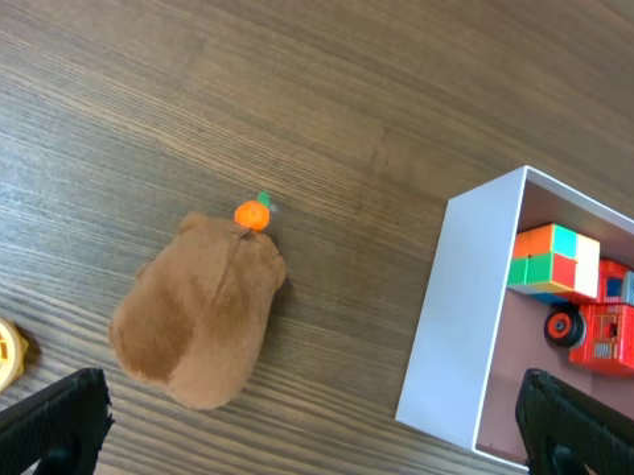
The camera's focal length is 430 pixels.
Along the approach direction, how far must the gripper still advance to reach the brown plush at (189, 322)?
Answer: 0.106 m.
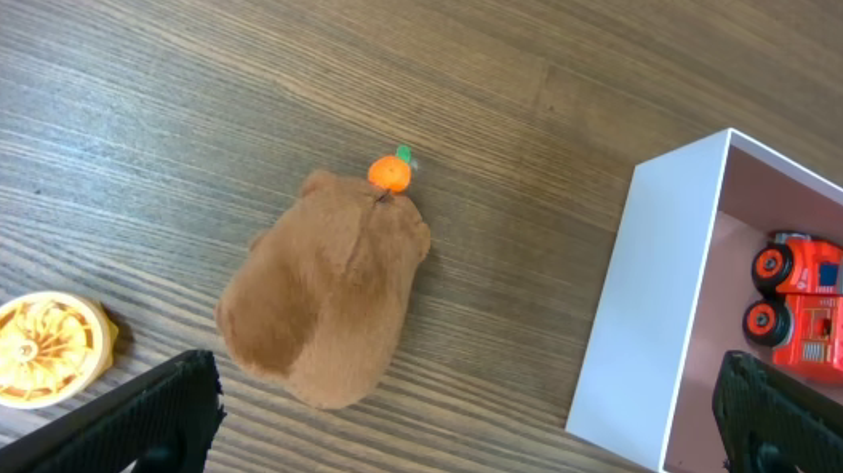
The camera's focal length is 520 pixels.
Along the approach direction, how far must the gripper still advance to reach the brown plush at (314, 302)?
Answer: 0.105 m.
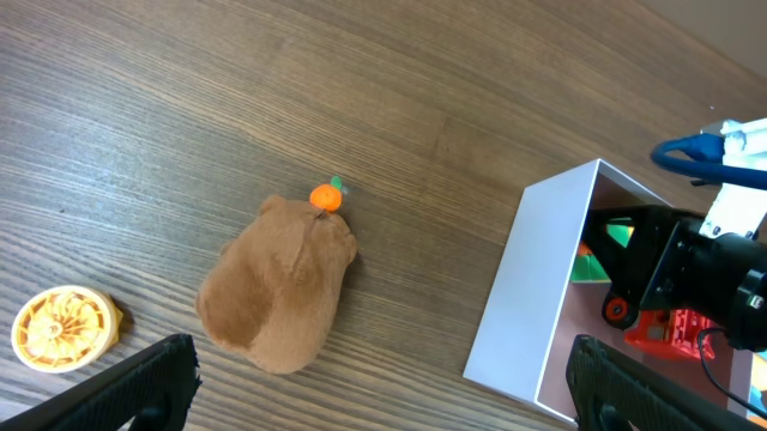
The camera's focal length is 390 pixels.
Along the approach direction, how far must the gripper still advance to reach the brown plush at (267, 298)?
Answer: 0.104 m.
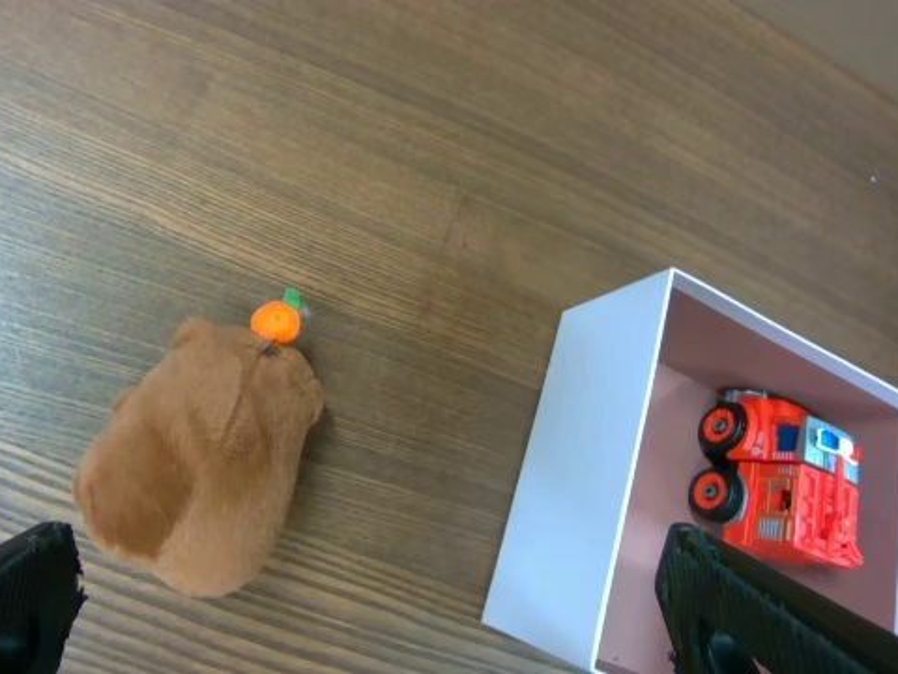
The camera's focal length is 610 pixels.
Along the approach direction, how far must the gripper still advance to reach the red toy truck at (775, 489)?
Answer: 0.196 m.
